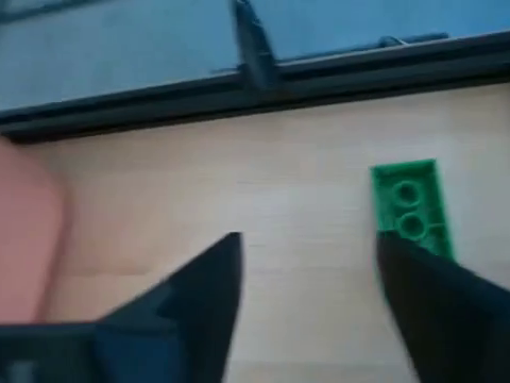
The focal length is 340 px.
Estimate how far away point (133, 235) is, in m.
0.202
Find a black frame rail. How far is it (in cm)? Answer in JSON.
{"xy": [293, 79], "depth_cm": 19.7}
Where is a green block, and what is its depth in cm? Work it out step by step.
Position in the image: (409, 207)
Edges: (377, 218), (443, 207)
Apparent size = √((443 − 377)² + (218 − 207)²) = 67 px
Physical size ≈ 3.0 cm
Depth = focal length × physical size / apparent size = 340 × 3.0 / 67 = 15.2 cm
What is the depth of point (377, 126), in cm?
18.1
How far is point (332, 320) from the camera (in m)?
0.161
